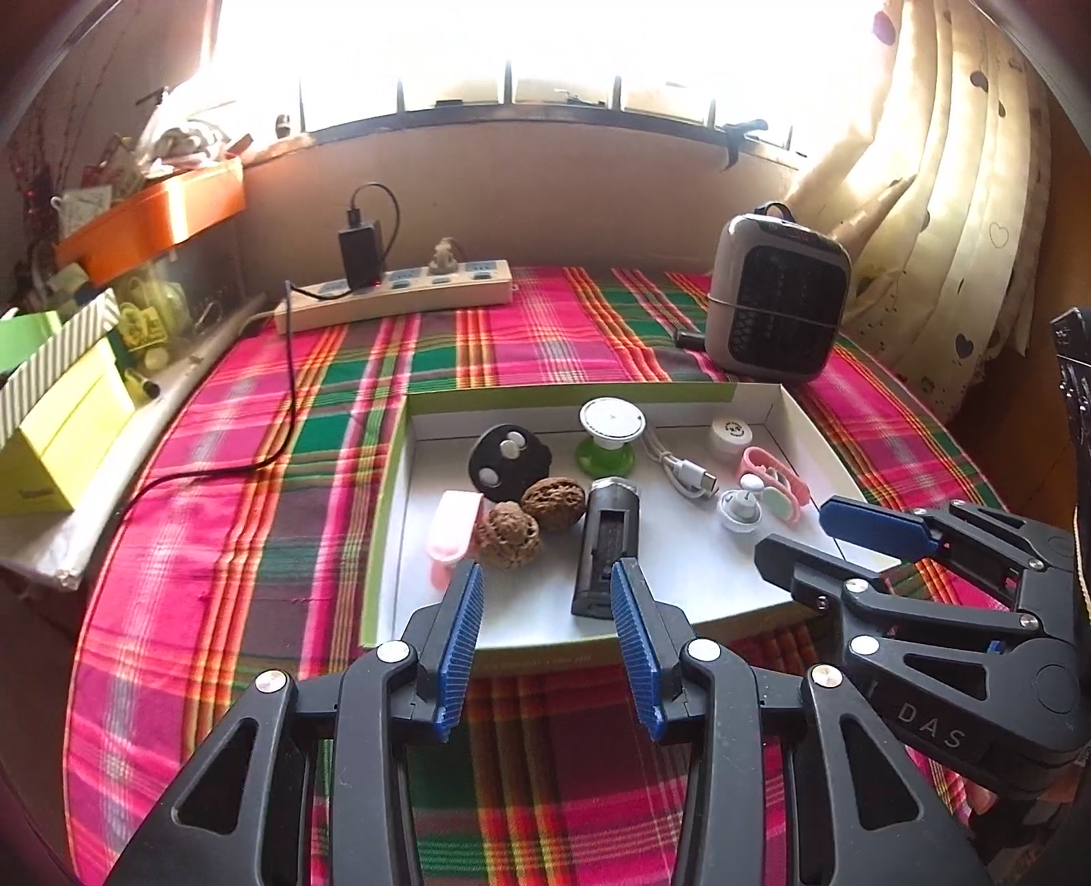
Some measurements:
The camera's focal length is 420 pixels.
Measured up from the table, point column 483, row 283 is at 2.4 cm.
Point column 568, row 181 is 11.1 cm above the table.
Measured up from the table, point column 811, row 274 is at 10.3 cm.
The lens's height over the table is 16.9 cm.
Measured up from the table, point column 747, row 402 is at 2.4 cm.
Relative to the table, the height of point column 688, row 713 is 9.2 cm.
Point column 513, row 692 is 0.0 cm above the table.
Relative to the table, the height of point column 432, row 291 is 2.0 cm.
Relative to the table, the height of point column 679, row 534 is 0.0 cm.
